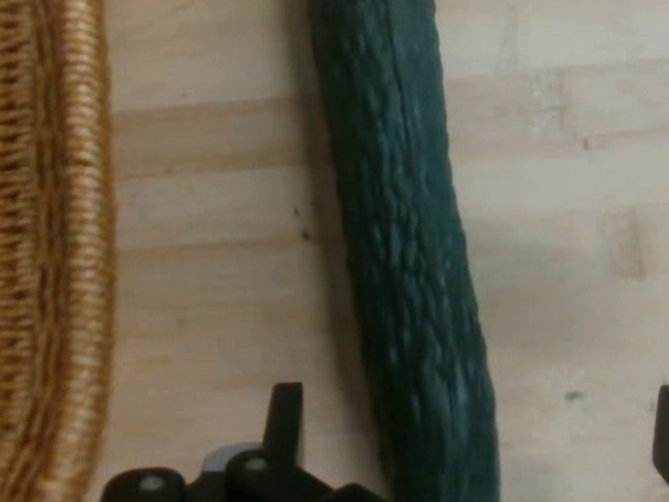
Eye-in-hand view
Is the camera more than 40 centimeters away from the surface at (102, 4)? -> No.
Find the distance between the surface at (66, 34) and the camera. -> Around 19.7 centimeters.
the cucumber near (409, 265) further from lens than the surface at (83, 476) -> Yes.
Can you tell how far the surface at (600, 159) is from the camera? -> Around 25.6 centimeters.
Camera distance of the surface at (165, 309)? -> Around 25.7 centimeters.
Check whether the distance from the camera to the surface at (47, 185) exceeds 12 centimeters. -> Yes.
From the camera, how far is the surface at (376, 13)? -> Around 24.5 centimeters.
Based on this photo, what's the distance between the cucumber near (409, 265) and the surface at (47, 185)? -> Around 12.0 centimeters.
